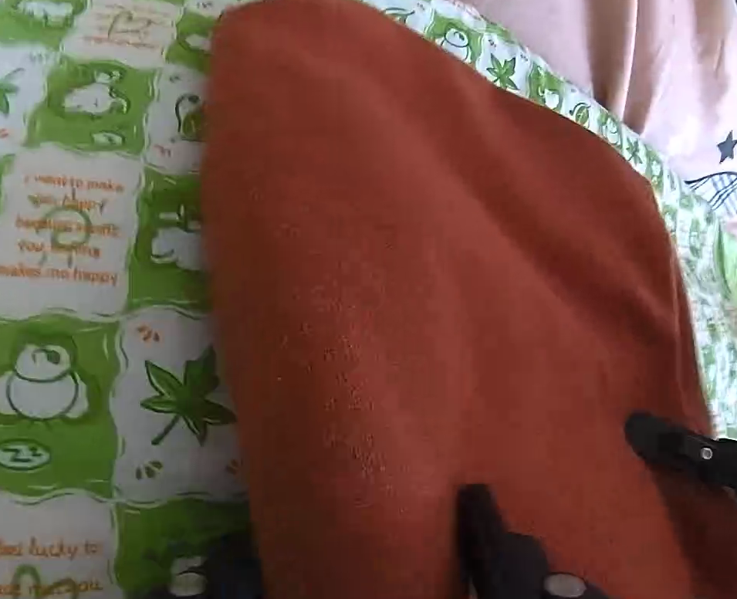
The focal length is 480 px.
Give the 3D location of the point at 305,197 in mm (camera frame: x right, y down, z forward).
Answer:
(-16, -26, 120)

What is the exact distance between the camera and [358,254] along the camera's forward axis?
119 mm

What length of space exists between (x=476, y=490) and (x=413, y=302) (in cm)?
5.1

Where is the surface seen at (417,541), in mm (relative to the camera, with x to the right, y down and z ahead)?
(10, 50, 89)

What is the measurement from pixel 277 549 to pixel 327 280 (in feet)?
0.20

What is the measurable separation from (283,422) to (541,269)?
12.9cm

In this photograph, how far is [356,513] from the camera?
86 mm

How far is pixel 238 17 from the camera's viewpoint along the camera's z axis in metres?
0.15

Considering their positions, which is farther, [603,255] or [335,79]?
[603,255]

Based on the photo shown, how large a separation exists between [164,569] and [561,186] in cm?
20.4

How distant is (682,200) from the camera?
0.42 meters

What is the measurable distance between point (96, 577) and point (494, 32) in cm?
32.9

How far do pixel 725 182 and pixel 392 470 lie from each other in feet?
2.12

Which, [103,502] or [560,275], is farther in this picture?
[560,275]

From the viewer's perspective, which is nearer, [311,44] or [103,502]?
[103,502]

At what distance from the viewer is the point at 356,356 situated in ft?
0.34

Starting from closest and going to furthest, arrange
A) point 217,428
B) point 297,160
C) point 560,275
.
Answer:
point 217,428 < point 297,160 < point 560,275

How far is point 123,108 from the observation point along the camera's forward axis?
0.13 metres

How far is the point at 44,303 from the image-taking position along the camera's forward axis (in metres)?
0.09

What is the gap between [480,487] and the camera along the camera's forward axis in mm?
111

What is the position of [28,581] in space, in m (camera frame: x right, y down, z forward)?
(-0.066, 0.050, 0.061)

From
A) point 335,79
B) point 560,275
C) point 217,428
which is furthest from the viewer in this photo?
point 560,275

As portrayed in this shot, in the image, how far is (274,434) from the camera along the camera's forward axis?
0.305 feet
